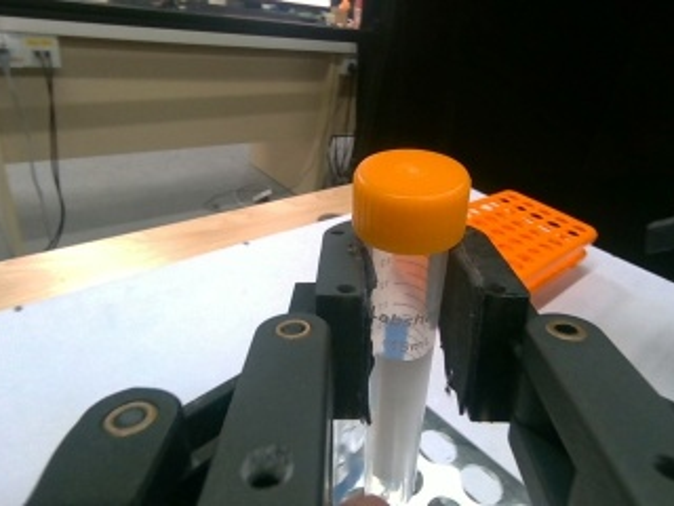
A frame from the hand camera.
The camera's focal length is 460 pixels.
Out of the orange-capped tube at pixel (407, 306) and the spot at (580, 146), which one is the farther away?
spot at (580, 146)
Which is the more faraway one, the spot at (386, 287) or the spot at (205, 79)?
spot at (205, 79)
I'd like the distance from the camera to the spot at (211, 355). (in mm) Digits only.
338
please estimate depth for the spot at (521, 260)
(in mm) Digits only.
431
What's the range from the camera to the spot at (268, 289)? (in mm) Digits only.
415
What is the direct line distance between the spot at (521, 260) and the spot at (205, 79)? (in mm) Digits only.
1418
